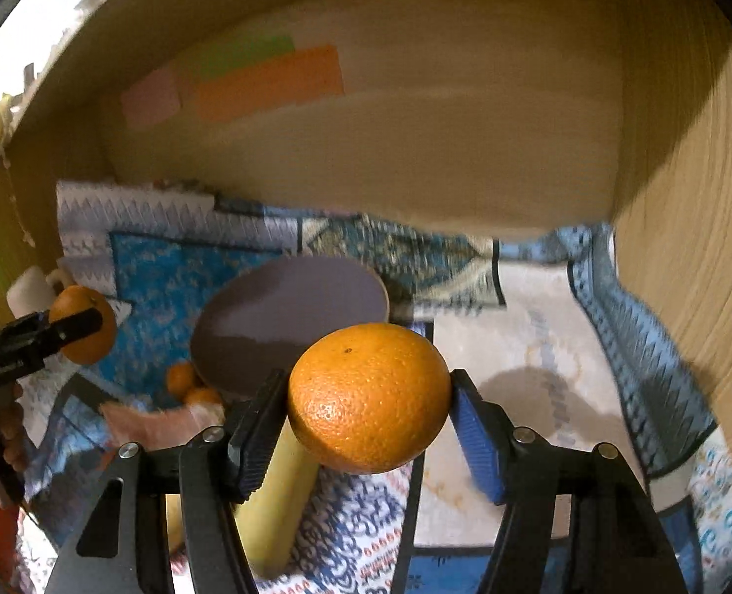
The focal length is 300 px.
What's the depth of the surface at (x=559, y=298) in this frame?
about 28.6 cm
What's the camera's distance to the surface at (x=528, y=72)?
about 21.1 cm
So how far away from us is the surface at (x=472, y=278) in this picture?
about 33.2 cm
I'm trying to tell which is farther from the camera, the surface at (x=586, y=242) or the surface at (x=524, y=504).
the surface at (x=586, y=242)
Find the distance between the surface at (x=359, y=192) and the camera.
about 35.1 cm
